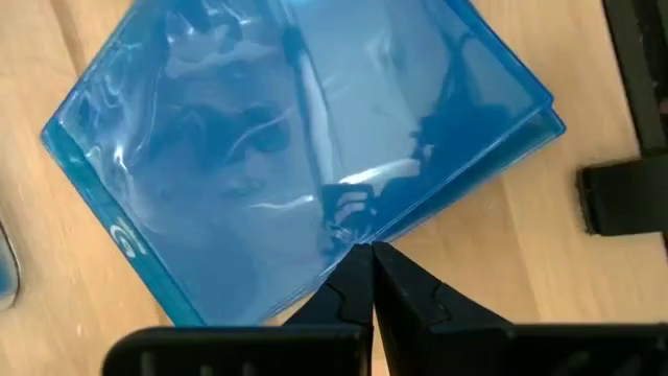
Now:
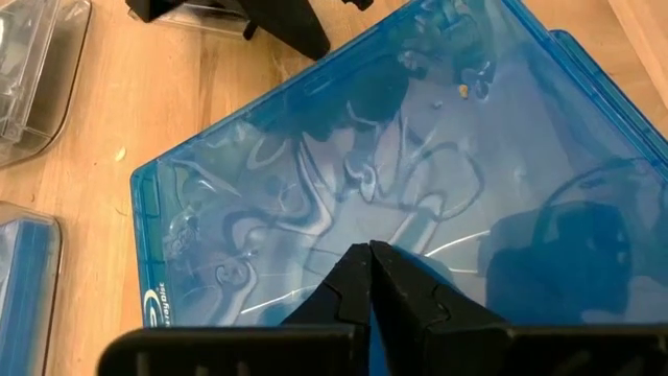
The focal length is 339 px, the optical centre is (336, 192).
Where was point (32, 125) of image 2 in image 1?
out of view
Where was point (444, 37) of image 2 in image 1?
out of view
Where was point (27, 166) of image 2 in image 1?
out of view
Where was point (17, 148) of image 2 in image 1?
out of view
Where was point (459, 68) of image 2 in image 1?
out of view
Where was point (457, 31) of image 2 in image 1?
out of view
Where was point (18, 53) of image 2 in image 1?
out of view
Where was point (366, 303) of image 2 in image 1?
on the gripper
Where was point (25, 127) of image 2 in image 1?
out of view
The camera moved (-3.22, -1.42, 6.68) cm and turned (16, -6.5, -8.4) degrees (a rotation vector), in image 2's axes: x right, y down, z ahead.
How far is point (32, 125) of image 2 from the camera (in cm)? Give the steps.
In image 1: out of view, so can't triangulate
Depth ≈ 20.4 cm
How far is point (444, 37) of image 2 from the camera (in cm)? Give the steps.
In image 1: out of view, so can't triangulate
Depth ≈ 13.9 cm
